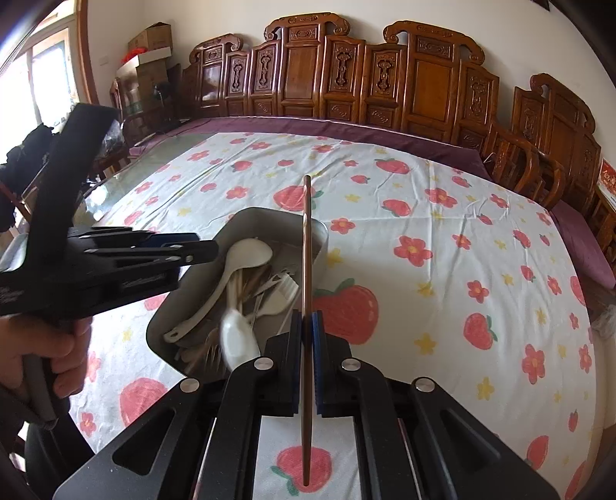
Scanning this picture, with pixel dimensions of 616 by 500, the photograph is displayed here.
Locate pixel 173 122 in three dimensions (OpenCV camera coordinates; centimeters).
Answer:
(-98.6, -101.5, 133.6)

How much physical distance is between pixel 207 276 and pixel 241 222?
81 mm

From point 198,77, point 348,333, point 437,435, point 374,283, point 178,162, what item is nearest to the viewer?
point 437,435

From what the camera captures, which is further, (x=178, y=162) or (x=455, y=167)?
(x=455, y=167)

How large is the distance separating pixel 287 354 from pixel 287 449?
0.145 metres

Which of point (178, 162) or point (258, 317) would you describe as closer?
point (258, 317)

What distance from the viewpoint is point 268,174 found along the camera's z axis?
0.456 meters

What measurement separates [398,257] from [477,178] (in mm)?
411

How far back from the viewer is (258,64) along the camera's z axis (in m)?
1.053

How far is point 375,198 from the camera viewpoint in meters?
0.388

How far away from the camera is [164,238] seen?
172mm

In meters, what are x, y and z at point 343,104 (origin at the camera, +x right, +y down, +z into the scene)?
(0.193, -0.806, 1.029)

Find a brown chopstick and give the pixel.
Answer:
[307, 246]

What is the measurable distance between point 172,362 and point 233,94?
160.5 cm

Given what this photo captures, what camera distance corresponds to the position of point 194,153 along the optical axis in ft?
1.932

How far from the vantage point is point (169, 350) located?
0.666 feet

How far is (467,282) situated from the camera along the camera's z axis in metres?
0.264

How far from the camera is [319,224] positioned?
26.4 centimetres
